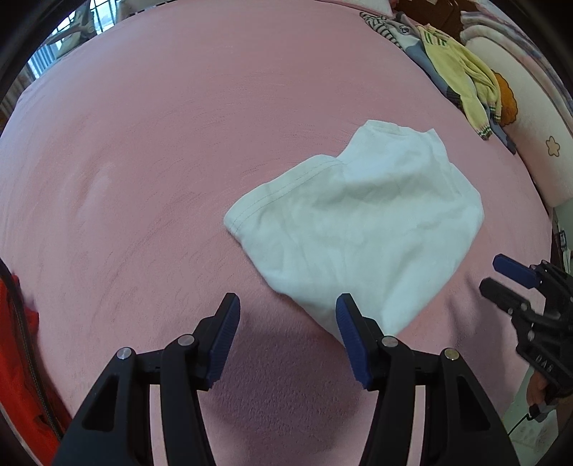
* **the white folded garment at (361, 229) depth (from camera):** 0.172 m
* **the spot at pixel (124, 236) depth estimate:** 0.153 m
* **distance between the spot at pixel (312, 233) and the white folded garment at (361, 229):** 0.043 m
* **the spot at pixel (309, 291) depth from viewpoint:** 0.145 m
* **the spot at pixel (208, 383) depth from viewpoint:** 0.066 m
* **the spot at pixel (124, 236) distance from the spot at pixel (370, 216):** 0.214 m
